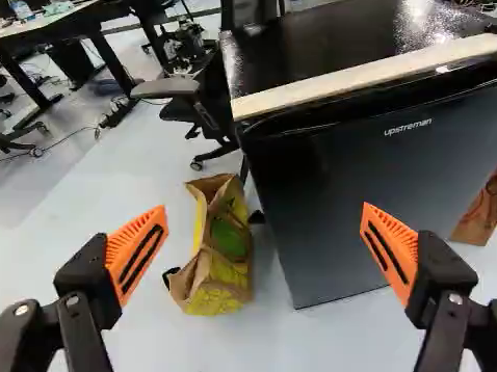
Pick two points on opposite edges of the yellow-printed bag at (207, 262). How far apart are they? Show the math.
Physical size ≈ 45.7 cm
Opposite edges: (207, 178), (207, 314)
Size in the image = 314 − 178 = 136 px
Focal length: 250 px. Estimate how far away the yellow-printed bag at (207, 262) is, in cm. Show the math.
Depth = focal length × physical size ÷ size in the image = 250 × 45.7 ÷ 136 = 84.0 cm
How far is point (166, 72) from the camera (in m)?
2.38
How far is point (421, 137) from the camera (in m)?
0.37
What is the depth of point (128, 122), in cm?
202.4
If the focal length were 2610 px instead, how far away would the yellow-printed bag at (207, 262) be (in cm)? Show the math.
Depth = focal length × physical size ÷ size in the image = 2610 × 45.7 ÷ 136 = 877.0 cm
